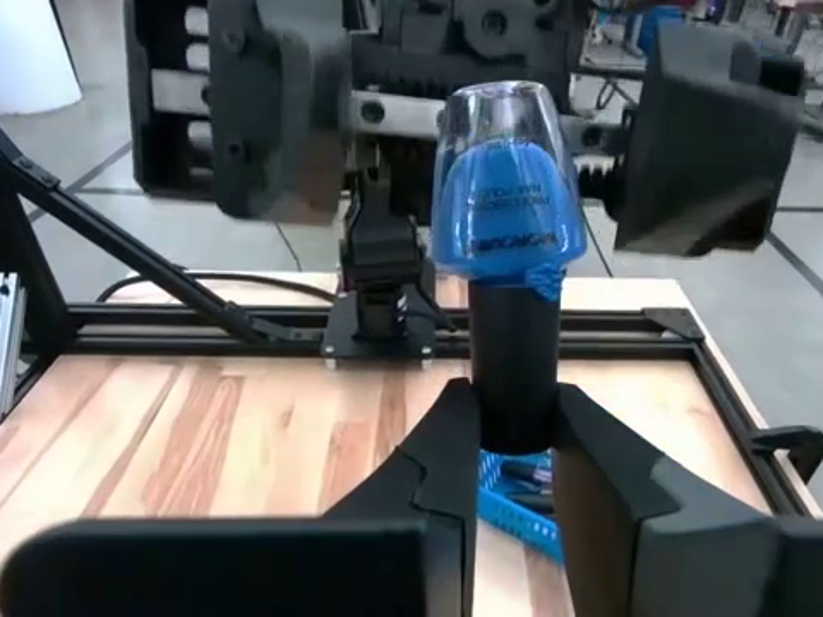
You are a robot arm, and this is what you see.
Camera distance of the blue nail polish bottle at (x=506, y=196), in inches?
approximately 3.2in
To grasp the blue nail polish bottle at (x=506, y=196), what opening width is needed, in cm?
approximately 2.2cm
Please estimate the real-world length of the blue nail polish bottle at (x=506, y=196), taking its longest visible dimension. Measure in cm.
approximately 3.2cm
